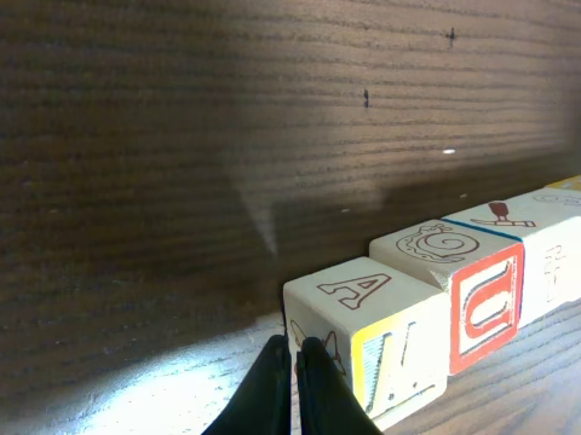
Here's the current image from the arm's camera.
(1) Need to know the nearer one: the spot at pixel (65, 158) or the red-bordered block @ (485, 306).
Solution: The spot at pixel (65, 158).
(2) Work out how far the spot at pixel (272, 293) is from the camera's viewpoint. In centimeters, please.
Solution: 10.9 cm.
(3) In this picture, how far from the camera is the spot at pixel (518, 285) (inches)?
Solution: 4.3 in.
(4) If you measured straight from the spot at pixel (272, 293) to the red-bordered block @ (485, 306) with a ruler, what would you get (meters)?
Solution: 0.057 m.
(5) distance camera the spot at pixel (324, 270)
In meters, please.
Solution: 0.114 m.
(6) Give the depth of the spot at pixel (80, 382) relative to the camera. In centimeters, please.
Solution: 8.9 cm.
